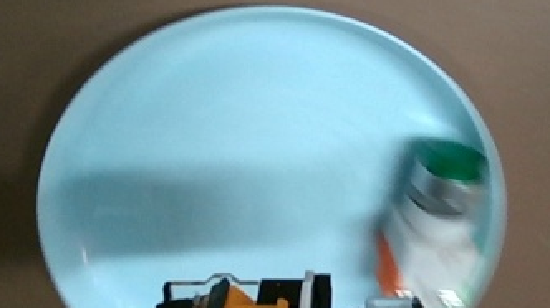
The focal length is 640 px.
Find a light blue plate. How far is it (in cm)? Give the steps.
Pixel: (236, 143)
Endpoints: (38, 212), (486, 128)
Span in the image = sqrt((486 - 38)^2 + (212 - 128)^2) = 456 px
True span ≈ 17.7 cm
Depth = focal length * true span / span in the image = 640 * 17.7 / 456 = 24.8 cm
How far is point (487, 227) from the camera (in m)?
0.262
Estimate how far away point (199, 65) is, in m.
0.241
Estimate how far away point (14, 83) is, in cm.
24.0
